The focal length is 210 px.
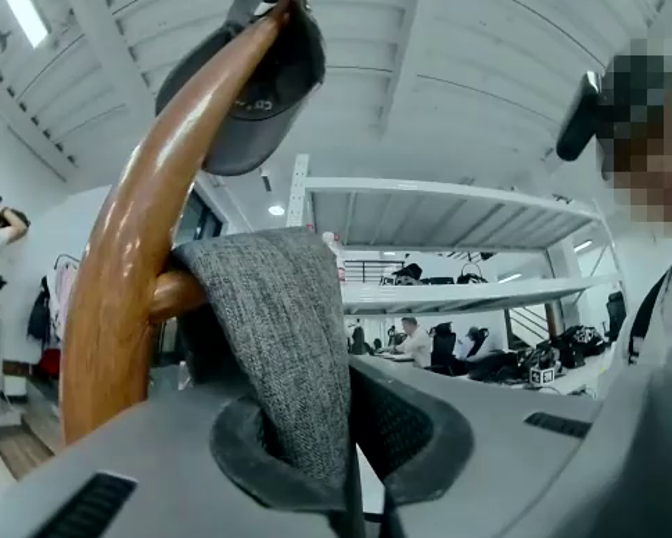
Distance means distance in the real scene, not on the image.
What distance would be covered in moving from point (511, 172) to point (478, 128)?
2.793ft

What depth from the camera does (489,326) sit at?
10.154ft

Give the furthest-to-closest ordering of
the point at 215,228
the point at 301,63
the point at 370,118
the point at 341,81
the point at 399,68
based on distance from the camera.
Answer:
1. the point at 215,228
2. the point at 370,118
3. the point at 341,81
4. the point at 399,68
5. the point at 301,63

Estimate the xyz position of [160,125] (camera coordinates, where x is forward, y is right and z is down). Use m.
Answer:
(0.062, -0.076, -0.061)

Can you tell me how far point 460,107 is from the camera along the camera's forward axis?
1.264 m

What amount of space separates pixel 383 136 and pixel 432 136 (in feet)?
1.689

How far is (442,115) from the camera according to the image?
1360 mm

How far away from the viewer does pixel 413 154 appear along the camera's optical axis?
176.4 centimetres

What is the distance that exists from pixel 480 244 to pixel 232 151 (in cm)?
161.2

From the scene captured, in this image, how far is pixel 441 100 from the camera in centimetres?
123.6

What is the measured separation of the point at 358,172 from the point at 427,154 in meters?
0.713

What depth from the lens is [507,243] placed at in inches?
50.44

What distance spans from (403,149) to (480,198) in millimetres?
1235

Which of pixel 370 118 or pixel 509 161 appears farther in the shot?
pixel 509 161

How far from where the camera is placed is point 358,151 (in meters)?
1.770

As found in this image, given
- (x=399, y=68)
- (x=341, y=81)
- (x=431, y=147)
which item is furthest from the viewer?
(x=431, y=147)

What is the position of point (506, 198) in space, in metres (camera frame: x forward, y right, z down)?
(0.767, 0.777, -0.309)

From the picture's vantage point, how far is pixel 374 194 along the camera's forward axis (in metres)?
0.832

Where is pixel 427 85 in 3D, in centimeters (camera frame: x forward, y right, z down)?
(113.9, 67.6, -133.3)

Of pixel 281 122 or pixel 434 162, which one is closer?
pixel 281 122

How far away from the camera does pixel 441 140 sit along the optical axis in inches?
62.83

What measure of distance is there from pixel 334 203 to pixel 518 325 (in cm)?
425.4

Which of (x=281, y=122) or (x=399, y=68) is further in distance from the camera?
(x=399, y=68)
